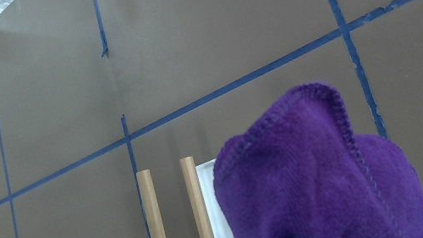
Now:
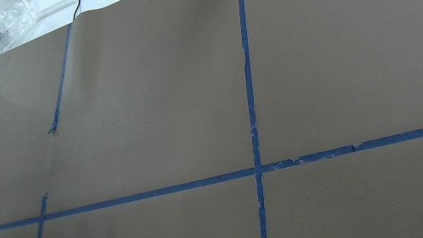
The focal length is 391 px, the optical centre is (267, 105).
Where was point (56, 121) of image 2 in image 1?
[105, 42]
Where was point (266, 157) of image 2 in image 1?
[350, 12]
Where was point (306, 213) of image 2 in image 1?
[413, 59]
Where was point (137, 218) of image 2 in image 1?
[224, 113]
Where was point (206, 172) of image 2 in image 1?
[285, 48]
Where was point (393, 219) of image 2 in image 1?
out of view
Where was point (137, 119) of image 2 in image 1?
[190, 15]
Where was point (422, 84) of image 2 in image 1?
out of view
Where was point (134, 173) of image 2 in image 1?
[205, 71]
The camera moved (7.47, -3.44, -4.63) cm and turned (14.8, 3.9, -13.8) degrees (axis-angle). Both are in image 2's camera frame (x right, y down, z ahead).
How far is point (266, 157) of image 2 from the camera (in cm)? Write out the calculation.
Same point in image 1: (350, 12)
Lens distortion: small
Corrected for the turn = (350, 12) rotated by (-14.8, -3.9, 13.8) degrees = (328, 133)
Parallax in x = 328 − 266 = 62 px
Pixels from centre = 328 − 267 = 61 px
Depth = (focal length × move right − pixels from centre × move ahead) ÷ parallax = (391 × 7.47 − 61 × (-4.63)) ÷ 62 = (2920.77 − (-282.43)) ÷ 62 = 3203.2 ÷ 62 = 51.7 cm
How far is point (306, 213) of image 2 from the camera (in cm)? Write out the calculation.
Same point in image 1: (413, 59)
Lens distortion: small
Corrected for the turn = (413, 59) rotated by (-14.8, -3.9, 13.8) degrees = (380, 192)
Parallax in x = 380 − 306 = 74 px
Pixels from centre = 380 − 267 = 113 px
Depth = (focal length × move right − pixels from centre × move ahead) ÷ parallax = (391 × 7.47 − 113 × (-4.63)) ÷ 74 = (2920.77 − (-523.19)) ÷ 74 = 3443.96 ÷ 74 = 46.5 cm
